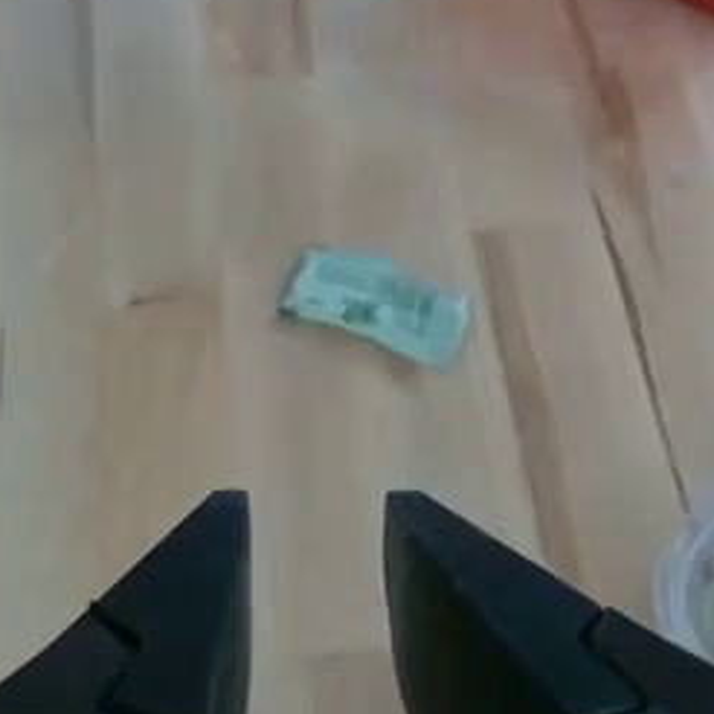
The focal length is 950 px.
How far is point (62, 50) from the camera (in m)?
0.380
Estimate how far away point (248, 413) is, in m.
0.308
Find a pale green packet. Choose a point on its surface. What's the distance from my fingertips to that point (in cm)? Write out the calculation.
Where the fingertips would meet: pixel (338, 542), depth ~ 10.9 cm
Pale green packet: pixel (352, 294), depth ~ 31.7 cm
Forward = object depth - fingertip depth = 31.7 - 10.9 = 20.8 cm
Right of the fingertips ~ 2.5 cm
Down from the fingertips ~ -4.7 cm
Distance = sqrt(forward**2 + right**2 + down**2) = sqrt(20.8**2 + 2.5**2 + (-4.7)**2) = 21.5 cm
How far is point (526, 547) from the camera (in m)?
0.281
